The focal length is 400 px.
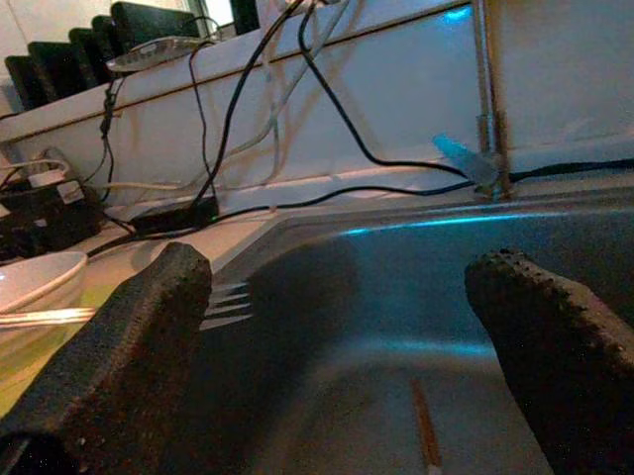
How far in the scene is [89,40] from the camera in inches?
27.08

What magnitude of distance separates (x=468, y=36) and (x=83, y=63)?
25.12 inches

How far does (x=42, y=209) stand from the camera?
2.169ft

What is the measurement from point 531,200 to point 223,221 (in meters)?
0.41

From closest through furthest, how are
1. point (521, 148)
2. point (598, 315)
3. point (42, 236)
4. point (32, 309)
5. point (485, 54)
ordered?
point (598, 315) < point (32, 309) < point (485, 54) < point (521, 148) < point (42, 236)

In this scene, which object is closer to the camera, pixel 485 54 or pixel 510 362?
pixel 510 362

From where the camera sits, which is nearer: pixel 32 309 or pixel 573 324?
pixel 573 324

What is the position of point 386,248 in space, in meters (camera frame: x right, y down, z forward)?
(0.082, 0.021, 0.449)

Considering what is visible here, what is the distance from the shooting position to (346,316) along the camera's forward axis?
0.47 m

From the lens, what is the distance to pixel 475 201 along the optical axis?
1.397 feet

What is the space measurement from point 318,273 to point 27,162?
656 millimetres

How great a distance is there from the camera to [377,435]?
39.8 cm

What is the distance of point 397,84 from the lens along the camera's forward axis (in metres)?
0.46

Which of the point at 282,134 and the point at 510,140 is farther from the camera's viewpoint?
the point at 282,134

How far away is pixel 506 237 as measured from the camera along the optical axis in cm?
39.5

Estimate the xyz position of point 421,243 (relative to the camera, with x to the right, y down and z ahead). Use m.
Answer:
(0.117, 0.015, 0.434)

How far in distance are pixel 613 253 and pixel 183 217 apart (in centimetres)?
53.6

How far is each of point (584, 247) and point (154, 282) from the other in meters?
0.40

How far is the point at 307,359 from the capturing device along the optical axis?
1.515 ft

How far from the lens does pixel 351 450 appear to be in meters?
0.39

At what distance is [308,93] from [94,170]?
462 millimetres

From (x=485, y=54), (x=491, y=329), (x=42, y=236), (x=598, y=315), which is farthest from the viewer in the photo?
(x=42, y=236)

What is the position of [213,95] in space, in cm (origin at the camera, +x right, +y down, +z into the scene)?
(-14.3, -19.0, 55.8)
